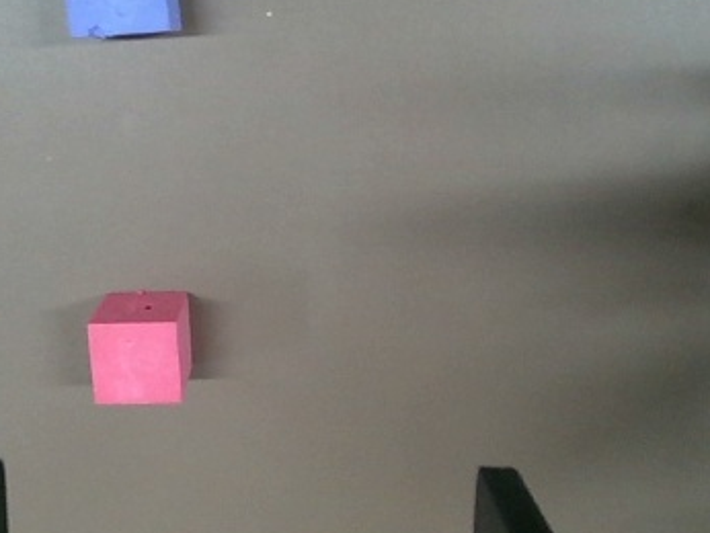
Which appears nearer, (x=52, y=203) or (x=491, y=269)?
(x=52, y=203)

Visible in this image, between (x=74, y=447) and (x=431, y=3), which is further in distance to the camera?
(x=74, y=447)

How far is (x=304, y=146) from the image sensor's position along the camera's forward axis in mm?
552

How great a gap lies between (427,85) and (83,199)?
255mm

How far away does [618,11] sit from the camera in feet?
1.78

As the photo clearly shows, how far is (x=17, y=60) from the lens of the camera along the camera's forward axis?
517 millimetres

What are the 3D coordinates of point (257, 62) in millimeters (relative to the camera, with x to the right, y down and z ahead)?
(-67, -140, 532)

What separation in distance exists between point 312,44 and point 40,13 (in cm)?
18.5

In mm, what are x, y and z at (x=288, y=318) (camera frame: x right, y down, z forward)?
(-50, 38, 590)

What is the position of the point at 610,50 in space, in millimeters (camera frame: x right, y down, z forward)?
(175, -149, 551)

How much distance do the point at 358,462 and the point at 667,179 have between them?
1.022ft

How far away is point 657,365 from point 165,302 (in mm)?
372

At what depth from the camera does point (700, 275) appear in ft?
1.99

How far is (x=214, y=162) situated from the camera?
1.805ft

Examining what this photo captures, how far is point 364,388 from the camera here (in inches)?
24.08

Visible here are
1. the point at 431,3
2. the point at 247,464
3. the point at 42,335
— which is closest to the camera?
the point at 431,3

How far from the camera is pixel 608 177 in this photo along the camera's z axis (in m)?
0.58

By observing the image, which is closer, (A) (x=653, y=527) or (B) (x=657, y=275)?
(B) (x=657, y=275)

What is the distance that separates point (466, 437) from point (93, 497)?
0.968ft

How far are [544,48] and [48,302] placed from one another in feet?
1.30

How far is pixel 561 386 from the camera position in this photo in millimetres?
624

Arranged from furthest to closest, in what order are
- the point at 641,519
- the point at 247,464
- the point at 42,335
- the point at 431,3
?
the point at 641,519 → the point at 247,464 → the point at 42,335 → the point at 431,3

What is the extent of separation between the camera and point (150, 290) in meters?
0.57
